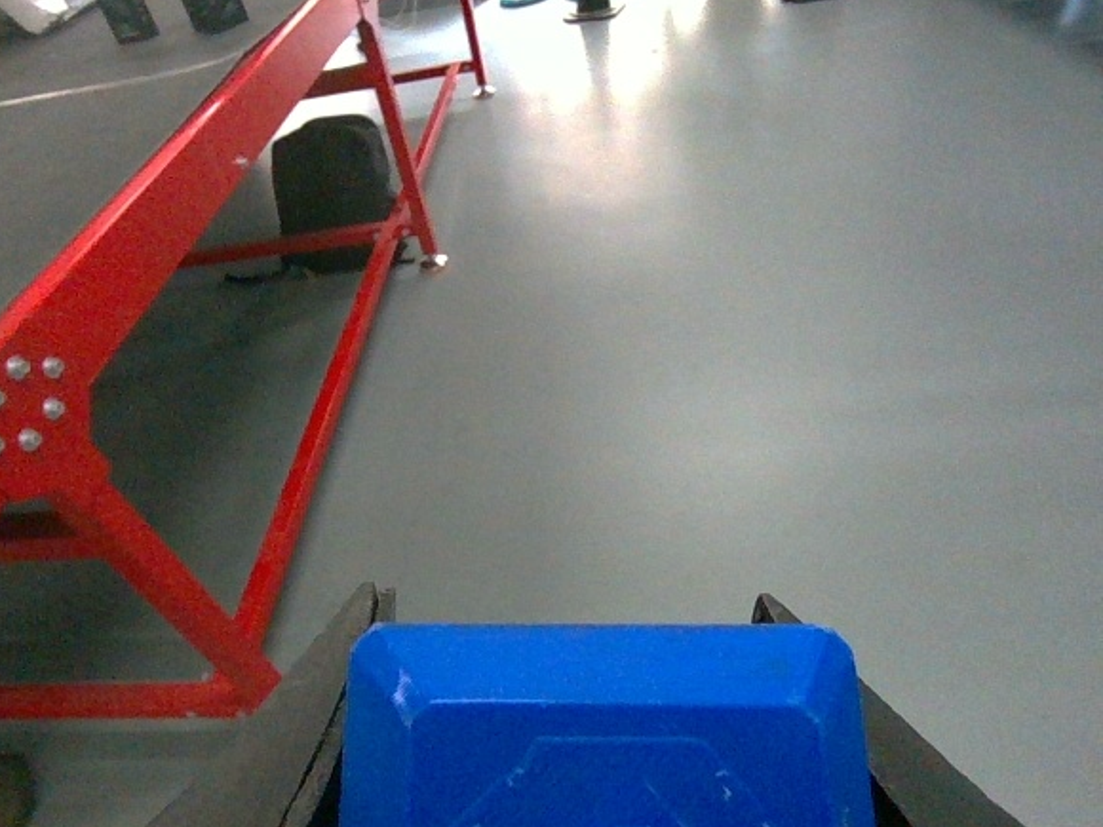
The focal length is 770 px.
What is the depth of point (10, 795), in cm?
118.8
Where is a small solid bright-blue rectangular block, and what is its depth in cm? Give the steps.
Position in the image: (605, 744)
Endpoints: (343, 741), (864, 741)
Span in pixels = 864 − 343 = 521 px
Physical span ≈ 4.4 cm
Depth = focal length × physical span / span in pixels = 770 × 4.4 / 521 = 6.5 cm
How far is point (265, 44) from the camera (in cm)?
126.6
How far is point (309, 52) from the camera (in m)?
1.386
